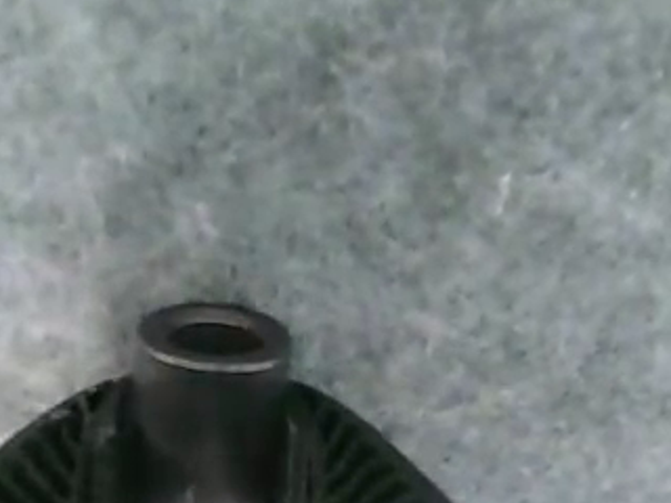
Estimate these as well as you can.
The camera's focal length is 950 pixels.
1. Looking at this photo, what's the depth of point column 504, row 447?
12.4 cm
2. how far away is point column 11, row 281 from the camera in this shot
11.0 cm
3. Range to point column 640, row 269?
11.8 cm
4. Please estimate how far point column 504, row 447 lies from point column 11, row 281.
6.5 cm
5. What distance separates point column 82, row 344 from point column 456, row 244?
4.7 cm
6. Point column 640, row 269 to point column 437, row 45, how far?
3.7 cm
